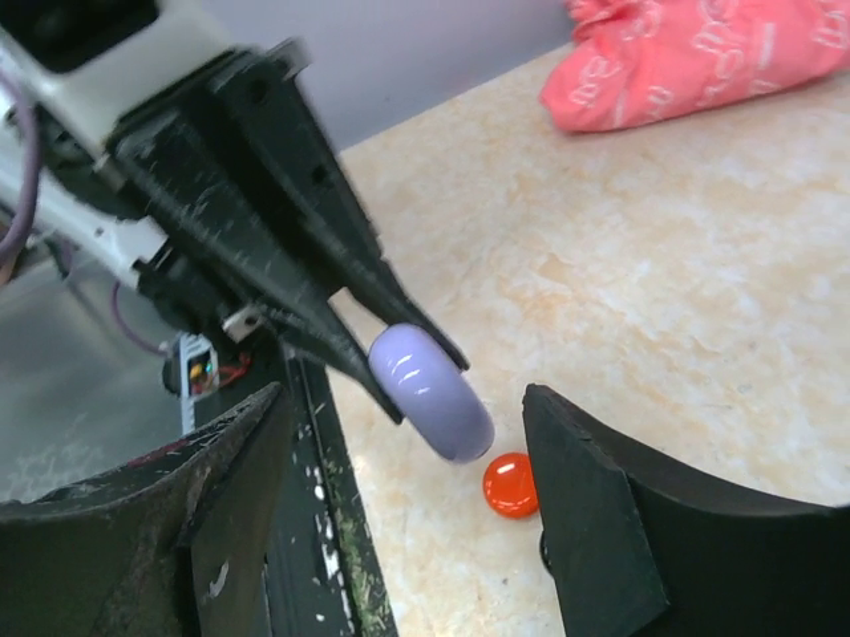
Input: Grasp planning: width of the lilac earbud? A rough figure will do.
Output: roughly 20 millimeters
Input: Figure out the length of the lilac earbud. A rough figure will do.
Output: roughly 47 millimeters
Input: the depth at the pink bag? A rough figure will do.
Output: roughly 523 millimeters
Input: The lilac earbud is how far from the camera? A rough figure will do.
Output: roughly 149 millimeters
